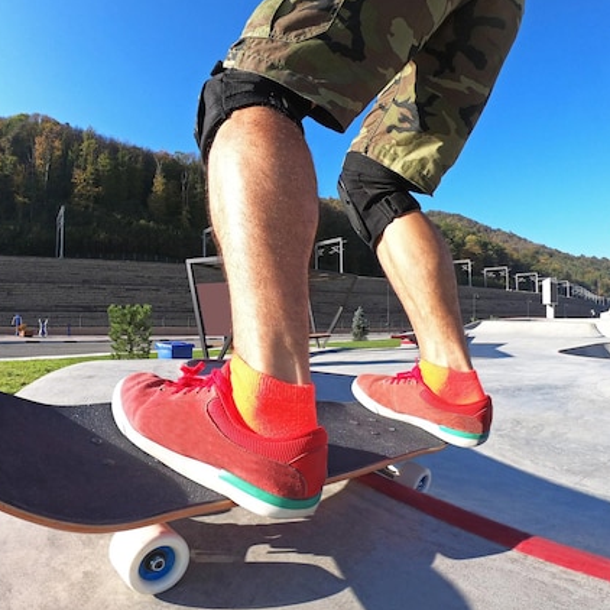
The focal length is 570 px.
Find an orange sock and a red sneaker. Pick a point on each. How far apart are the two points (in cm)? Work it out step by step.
Orange sock: pixel (272, 402), depth ≈ 58.9 cm
Red sneaker: pixel (221, 443), depth ≈ 60.4 cm
Offset in the image plane ≈ 7.1 cm
Depth offset = 60.4 − 58.9 = 1.5 cm
Total distance = √(offset in the image plane² + depth offset²) = √(7.1² + 1.5²) = 7.3 cm
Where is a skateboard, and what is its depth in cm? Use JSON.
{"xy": [120, 473], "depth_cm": 68.0}
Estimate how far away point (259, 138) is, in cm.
61.5
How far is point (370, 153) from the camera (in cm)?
95.2
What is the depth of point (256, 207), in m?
0.59
